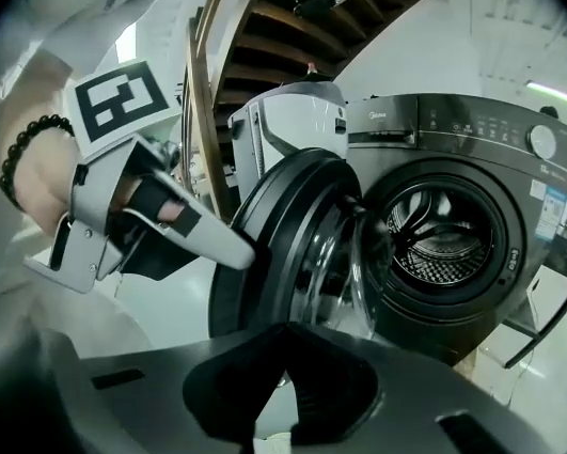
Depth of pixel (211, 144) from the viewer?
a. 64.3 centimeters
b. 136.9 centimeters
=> b. 136.9 centimeters
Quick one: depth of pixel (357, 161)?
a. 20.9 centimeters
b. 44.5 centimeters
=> b. 44.5 centimeters
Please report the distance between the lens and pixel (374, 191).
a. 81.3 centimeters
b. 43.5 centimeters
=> b. 43.5 centimeters
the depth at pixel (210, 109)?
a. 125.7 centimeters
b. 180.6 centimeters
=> a. 125.7 centimeters
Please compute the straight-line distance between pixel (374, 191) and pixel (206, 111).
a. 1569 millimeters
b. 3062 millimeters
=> a. 1569 millimeters
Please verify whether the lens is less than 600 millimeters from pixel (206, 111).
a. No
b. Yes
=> a. No
